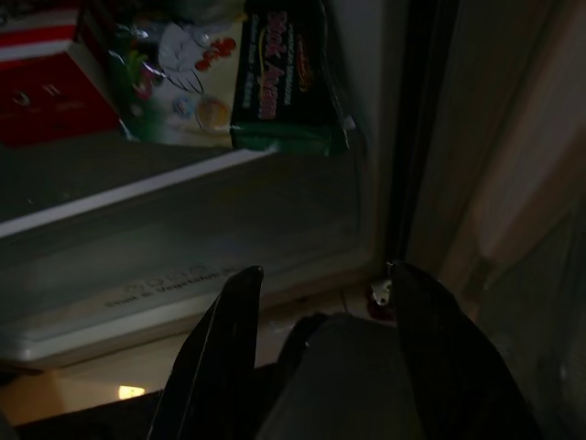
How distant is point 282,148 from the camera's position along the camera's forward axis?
0.253 metres

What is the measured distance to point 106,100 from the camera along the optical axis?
27.1 cm

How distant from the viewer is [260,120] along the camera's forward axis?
24.9 cm

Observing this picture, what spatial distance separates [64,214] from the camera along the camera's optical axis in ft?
0.857

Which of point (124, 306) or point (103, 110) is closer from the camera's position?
point (103, 110)

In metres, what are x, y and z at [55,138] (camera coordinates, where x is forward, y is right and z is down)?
(0.297, -0.194, -0.064)

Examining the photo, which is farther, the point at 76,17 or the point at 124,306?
the point at 124,306

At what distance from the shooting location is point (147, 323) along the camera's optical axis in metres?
0.457

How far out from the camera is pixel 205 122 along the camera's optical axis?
255 mm

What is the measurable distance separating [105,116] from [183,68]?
0.077m

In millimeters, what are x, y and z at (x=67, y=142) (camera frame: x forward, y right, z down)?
(307, -191, -63)

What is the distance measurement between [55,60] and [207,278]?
0.264 m

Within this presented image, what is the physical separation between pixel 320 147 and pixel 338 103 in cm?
3.1

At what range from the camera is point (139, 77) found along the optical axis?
0.263 m

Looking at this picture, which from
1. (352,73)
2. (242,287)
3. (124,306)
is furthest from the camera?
(124,306)

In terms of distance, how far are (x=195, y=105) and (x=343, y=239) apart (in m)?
0.229

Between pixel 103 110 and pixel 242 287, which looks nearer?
pixel 242 287

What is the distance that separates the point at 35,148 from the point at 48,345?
0.944 ft

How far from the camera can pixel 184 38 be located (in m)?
0.268

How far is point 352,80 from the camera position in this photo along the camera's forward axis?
9.28 inches

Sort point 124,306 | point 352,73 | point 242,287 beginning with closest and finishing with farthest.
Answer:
point 242,287 → point 352,73 → point 124,306

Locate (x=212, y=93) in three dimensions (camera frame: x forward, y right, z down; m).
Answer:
(0.257, -0.057, -0.086)

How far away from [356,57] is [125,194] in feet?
0.587
